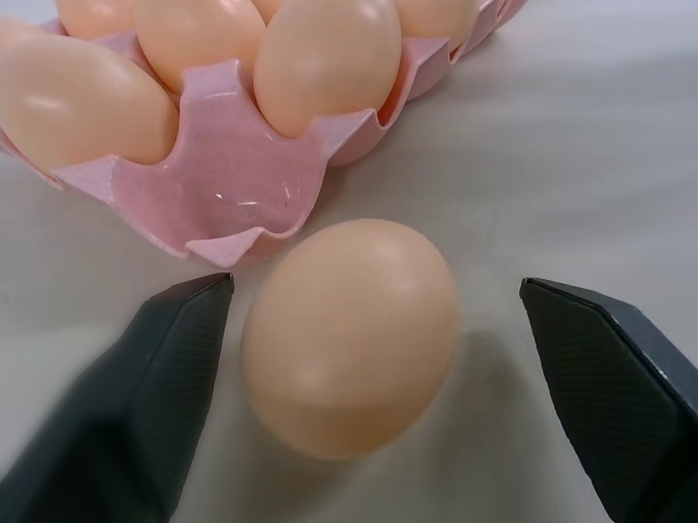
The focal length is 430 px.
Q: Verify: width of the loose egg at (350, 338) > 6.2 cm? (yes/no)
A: No.
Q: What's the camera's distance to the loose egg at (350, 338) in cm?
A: 7.4 cm.
